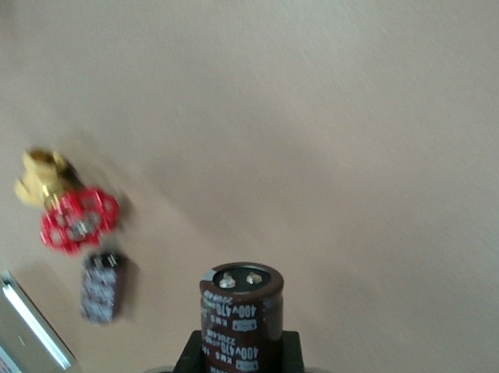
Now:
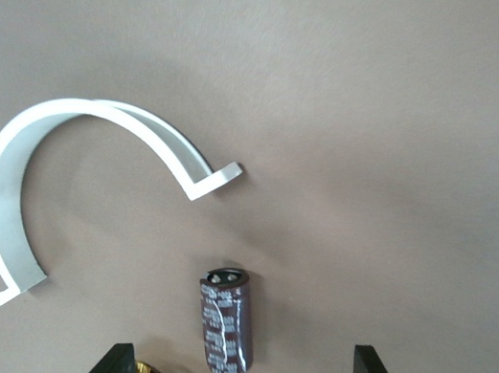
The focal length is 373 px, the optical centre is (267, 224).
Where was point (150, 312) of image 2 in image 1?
[81, 101]
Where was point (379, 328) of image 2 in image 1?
[297, 166]
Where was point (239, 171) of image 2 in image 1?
out of view
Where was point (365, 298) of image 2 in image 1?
[291, 129]
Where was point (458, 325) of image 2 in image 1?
[372, 180]
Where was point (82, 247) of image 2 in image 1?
[28, 9]
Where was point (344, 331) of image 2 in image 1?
[262, 162]
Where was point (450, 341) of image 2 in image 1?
[360, 196]
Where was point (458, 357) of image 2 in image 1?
[363, 215]
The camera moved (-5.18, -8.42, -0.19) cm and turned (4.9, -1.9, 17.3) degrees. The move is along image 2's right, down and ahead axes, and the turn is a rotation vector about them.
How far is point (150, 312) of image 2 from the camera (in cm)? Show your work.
Match in image 1: (81, 101)
Lens distortion: small
Corrected for the turn = (81, 101) rotated by (-4.9, 1.9, -17.3) degrees = (77, 193)
Parallax in y = 193 - 312 = -119 px
Pixels from centre = 193 - 224 = -31 px
Depth = (focal length * move down - pixels from centre * move ahead) / parallax = (373 * (-8.42) - (-31) * (-0.19)) / (-119) = (-3140.66 - 5.89) / (-119) = -3146.55 / (-119) = 26.4 cm
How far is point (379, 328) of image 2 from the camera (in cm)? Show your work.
Match in image 1: (297, 166)
Lens distortion: small
Corrected for the turn = (297, 166) rotated by (-4.9, 1.9, -17.3) degrees = (295, 190)
Parallax in y = 190 - 328 = -138 px
Pixels from centre = 190 - 224 = -34 px
Depth = (focal length * move down - pixels from centre * move ahead) / parallax = (373 * (-8.42) - (-34) * (-0.19)) / (-138) = (-3140.66 - 6.46) / (-138) = -3147.12 / (-138) = 22.8 cm
